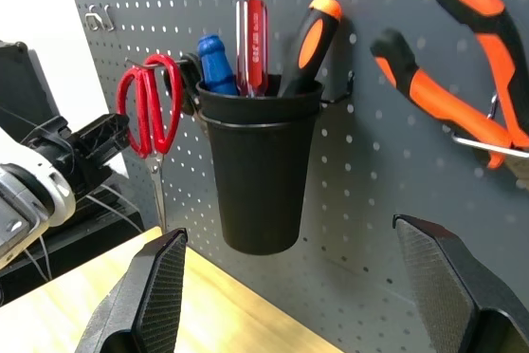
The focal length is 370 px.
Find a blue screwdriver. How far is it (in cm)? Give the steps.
Position in the image: (214, 66)
Opposite edges: (203, 70), (228, 63)
Size in the image = √((228 - 203)² + (70 - 63)²) = 26 px
Physical size ≈ 1.6 cm
Depth = focal length · physical size / size in the image = 370 · 1.6 / 26 = 22.8 cm
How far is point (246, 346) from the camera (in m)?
0.42
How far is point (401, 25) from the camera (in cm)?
23.6
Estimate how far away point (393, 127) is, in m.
0.26
